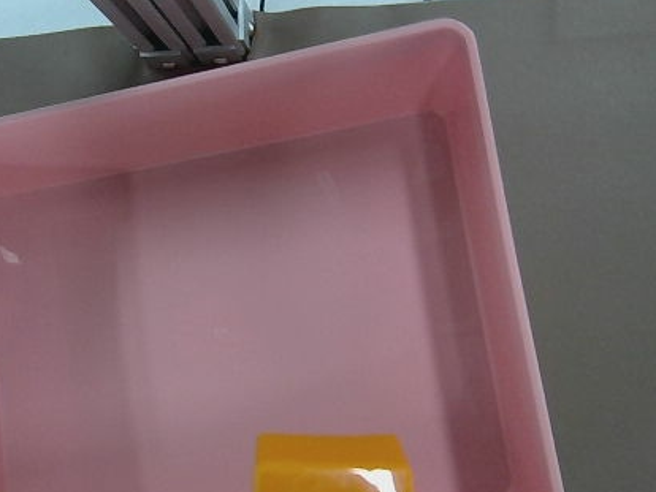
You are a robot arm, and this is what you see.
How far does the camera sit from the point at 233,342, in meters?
0.432 meters
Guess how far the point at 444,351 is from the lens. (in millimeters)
417 millimeters
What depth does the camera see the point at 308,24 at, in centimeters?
44.9 centimeters
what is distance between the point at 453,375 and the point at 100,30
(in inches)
12.1 inches
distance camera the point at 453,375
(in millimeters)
415 millimeters
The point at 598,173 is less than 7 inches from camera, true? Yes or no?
no
